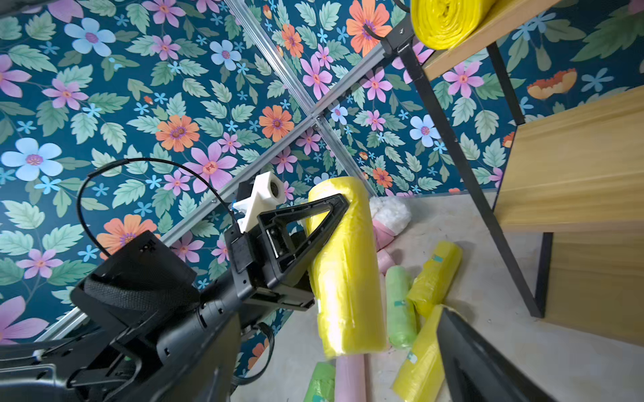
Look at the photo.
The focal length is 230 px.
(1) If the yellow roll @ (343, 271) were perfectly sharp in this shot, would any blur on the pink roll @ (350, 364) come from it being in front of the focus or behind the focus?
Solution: behind the focus
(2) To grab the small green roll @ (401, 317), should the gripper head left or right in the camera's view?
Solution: right
